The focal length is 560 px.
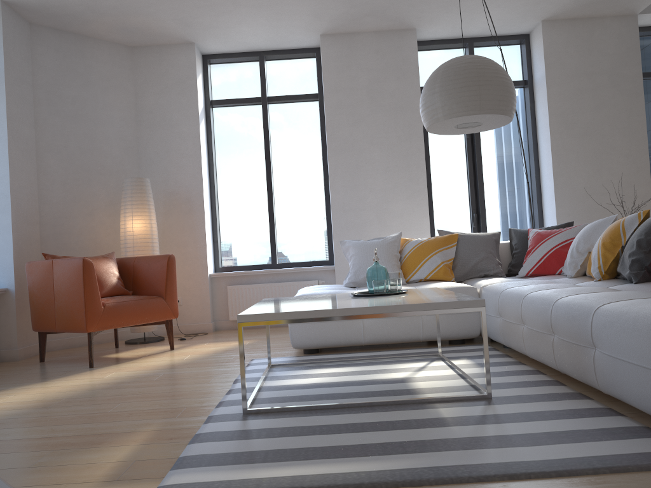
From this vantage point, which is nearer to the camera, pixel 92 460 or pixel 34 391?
pixel 92 460

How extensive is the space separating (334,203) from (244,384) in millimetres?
3517

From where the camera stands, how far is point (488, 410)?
7.47 ft

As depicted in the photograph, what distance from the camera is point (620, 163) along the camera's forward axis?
580 cm

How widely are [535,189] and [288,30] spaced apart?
123 inches

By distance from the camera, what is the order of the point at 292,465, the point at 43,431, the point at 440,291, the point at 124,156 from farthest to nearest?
the point at 124,156
the point at 440,291
the point at 43,431
the point at 292,465

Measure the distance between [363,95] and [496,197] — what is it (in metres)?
1.87

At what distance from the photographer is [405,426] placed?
7.00 feet

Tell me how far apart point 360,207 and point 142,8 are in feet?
8.99

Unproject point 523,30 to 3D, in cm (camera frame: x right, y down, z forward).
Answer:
(213, -230, 607)

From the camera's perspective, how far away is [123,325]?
4.23 m

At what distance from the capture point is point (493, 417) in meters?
2.19

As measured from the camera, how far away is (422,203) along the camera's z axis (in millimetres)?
5795

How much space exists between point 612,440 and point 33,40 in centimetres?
550

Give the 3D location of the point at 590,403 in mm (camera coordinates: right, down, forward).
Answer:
(1080, 648, 2294)

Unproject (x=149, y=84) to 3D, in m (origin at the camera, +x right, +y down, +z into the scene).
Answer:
(-1.82, -1.65, 5.84)

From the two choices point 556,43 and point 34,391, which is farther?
point 556,43

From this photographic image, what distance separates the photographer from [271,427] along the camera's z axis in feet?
7.30

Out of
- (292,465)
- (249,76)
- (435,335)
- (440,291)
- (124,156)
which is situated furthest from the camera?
(249,76)

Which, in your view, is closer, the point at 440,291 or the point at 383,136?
the point at 440,291

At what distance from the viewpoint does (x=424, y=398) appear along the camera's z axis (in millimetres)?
2459

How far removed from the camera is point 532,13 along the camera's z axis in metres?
5.66

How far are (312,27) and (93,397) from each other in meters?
4.13
